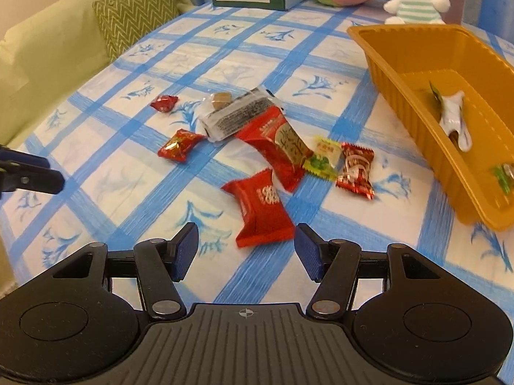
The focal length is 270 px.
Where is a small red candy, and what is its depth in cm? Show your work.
Position in the image: (267, 223)
Opposite edges: (246, 179), (267, 242)
Apparent size = √((267 − 246)² + (242 − 179)²) = 66 px
True size ≈ 5.2 cm
Depth = focal length × true size ÷ apparent size = 270 × 5.2 ÷ 66 = 21.3 cm
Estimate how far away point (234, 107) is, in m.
0.28
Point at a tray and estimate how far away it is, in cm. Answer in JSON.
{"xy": [405, 57], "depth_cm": 29.5}
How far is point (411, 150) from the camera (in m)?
0.24
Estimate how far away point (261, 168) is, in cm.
25.2
